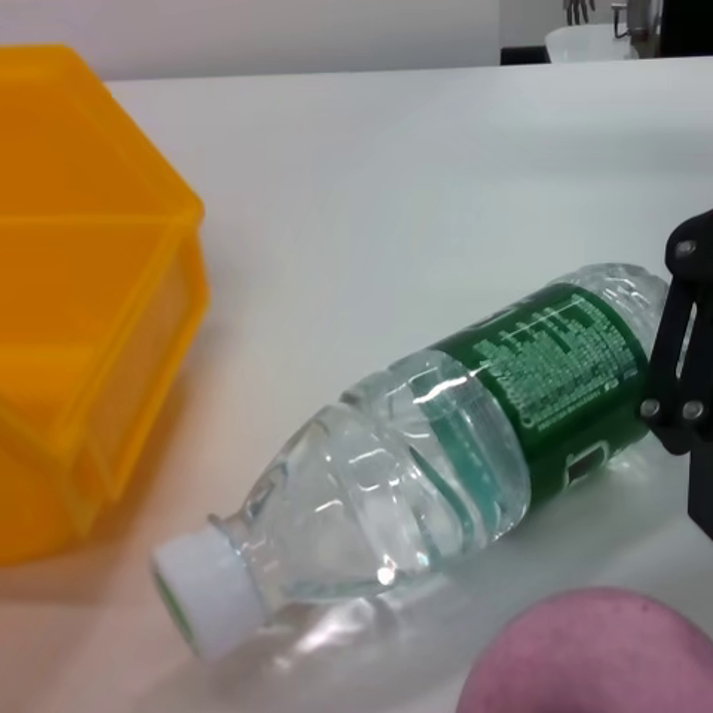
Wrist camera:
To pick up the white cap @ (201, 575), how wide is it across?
2.2 cm wide.
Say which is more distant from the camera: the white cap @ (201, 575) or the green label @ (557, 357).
The green label is farther.
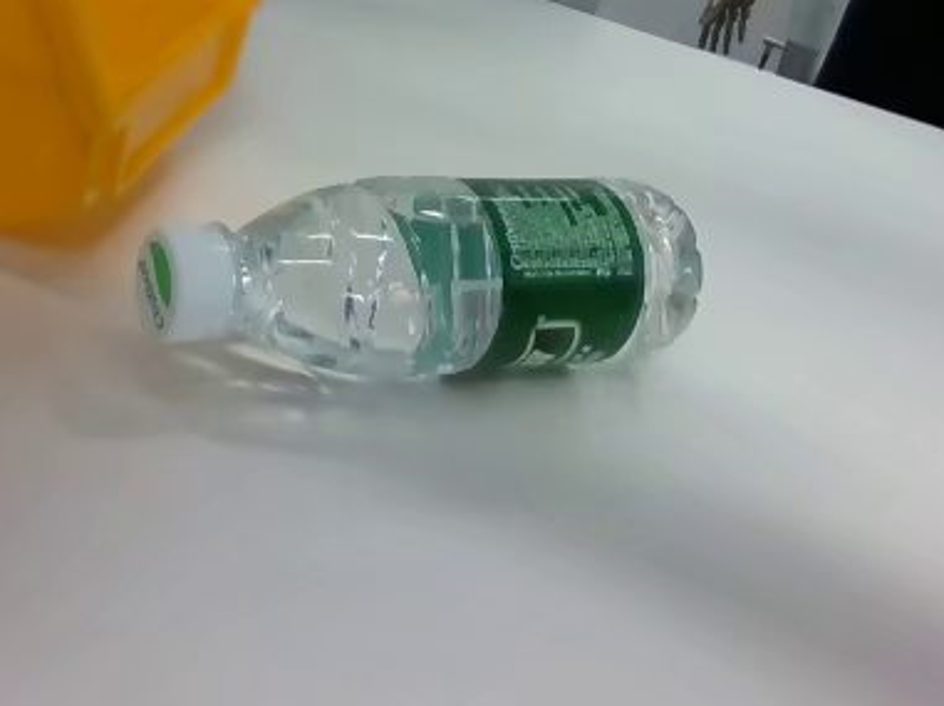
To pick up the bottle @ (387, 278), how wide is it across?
5.8 cm wide.
